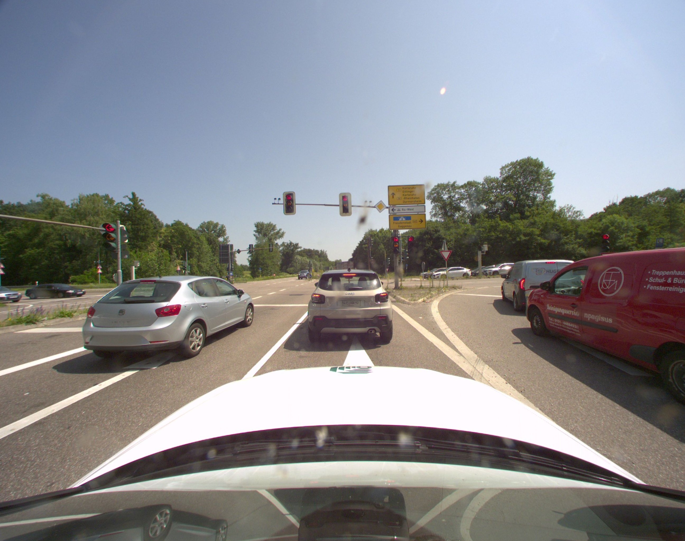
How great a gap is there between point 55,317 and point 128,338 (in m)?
7.18

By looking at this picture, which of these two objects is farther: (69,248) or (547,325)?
(69,248)

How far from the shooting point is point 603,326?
3951mm

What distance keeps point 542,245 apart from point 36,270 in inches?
4208

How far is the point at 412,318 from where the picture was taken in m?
7.76

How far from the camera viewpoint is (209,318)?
4982 millimetres

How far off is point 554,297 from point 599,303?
3.97 feet

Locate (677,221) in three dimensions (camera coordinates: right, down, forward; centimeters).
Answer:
(6923, -984, 5368)

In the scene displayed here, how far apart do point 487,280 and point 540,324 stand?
21.2 metres

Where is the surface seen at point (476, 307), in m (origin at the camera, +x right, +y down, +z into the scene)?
(4.95, 1.46, 9.81)

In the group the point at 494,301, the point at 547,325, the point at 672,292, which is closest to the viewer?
the point at 672,292

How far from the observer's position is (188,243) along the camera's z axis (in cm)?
7667

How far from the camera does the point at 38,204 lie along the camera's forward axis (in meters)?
73.8

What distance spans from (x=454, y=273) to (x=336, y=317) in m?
28.4

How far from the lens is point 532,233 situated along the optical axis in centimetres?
4477

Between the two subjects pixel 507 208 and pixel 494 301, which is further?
pixel 507 208

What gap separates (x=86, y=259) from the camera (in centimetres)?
6556

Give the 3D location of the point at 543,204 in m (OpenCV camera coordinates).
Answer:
(42.22, -13.79, 55.24)

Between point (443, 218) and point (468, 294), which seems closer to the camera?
point (468, 294)

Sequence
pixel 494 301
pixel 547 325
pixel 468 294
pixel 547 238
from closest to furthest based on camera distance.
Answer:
pixel 547 325, pixel 494 301, pixel 468 294, pixel 547 238

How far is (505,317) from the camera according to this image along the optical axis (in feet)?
26.1

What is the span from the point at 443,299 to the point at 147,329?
11424mm

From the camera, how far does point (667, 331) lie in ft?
9.72
